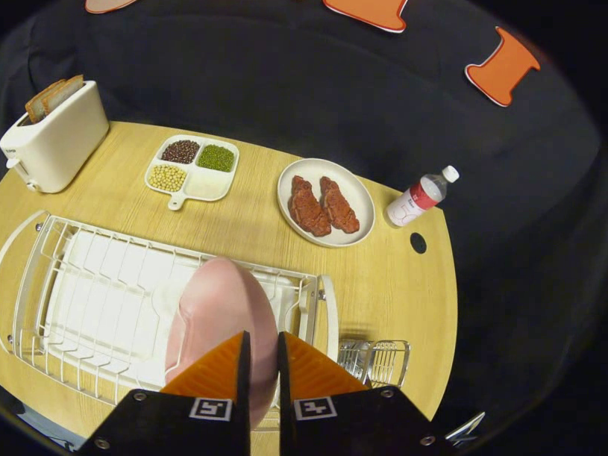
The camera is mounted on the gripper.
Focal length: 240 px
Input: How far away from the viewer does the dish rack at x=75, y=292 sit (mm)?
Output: 211 mm
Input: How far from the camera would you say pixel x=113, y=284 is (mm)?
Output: 244 mm
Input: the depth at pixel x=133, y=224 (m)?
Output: 0.300 m
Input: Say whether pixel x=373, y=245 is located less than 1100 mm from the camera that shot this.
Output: Yes
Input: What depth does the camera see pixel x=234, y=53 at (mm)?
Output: 331 mm
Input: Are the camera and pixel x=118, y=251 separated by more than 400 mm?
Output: No
